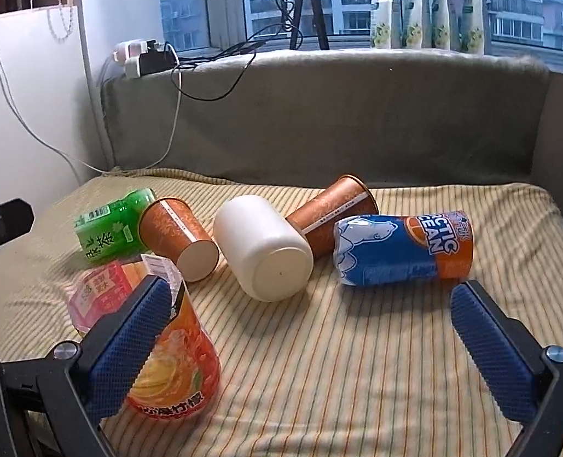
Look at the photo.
the spot at pixel column 262, row 169 to the spot at pixel column 190, row 341 depth separation: 0.380 metres
camera range to the spot at pixel column 147, row 110: 0.597 metres
the spot at pixel column 149, row 22 z distance from camera: 0.748 metres
the spot at pixel column 238, row 103 depth from viewpoint: 0.531 metres
